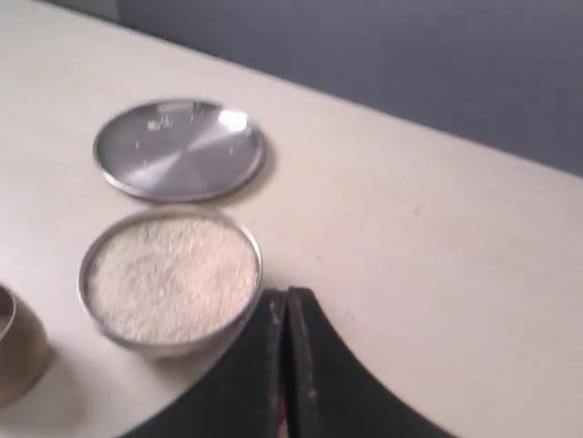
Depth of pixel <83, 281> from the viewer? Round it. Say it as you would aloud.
Thirteen inches.

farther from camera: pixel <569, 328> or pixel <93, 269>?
Pixel <569, 328>.

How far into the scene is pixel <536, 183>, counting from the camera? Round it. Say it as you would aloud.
Twenty-two inches.

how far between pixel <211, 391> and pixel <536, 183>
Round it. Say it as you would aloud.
Twenty-three inches.

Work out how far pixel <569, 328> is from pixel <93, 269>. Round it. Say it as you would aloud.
Seventeen inches.

